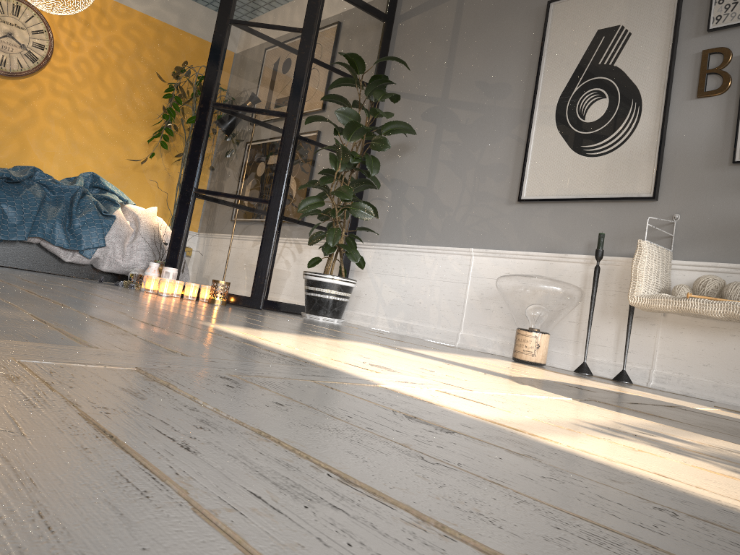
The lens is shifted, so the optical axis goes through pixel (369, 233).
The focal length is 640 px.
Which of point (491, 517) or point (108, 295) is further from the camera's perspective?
point (108, 295)

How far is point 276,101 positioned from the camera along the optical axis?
157 inches

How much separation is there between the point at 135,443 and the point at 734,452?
42.7 inches

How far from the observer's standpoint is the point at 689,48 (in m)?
3.14

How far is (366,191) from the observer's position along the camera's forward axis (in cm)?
483

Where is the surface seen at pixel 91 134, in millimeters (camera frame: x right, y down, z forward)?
(-2665, -947, 6116)

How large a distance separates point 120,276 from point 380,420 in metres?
3.73

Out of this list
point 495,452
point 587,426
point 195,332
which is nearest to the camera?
point 495,452

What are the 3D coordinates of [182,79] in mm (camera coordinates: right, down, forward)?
(-1834, -1506, 6253)

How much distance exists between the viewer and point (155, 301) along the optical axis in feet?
9.36

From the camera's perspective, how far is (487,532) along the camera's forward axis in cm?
46

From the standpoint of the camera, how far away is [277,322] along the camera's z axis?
289 cm

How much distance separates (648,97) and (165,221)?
491 cm

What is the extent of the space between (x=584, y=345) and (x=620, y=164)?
939mm

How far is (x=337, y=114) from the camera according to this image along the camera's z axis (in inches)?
151

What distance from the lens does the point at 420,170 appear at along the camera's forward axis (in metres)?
4.42

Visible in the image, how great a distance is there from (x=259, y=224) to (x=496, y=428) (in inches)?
121

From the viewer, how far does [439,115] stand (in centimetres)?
439

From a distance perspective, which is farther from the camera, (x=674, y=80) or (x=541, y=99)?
(x=541, y=99)

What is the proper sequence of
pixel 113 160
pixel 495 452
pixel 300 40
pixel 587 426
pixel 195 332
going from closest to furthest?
pixel 495 452
pixel 587 426
pixel 195 332
pixel 300 40
pixel 113 160

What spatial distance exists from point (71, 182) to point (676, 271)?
12.8 feet

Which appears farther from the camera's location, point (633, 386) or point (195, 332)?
point (633, 386)

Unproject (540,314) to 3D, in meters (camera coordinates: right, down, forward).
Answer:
(0.82, 0.39, 3.06)
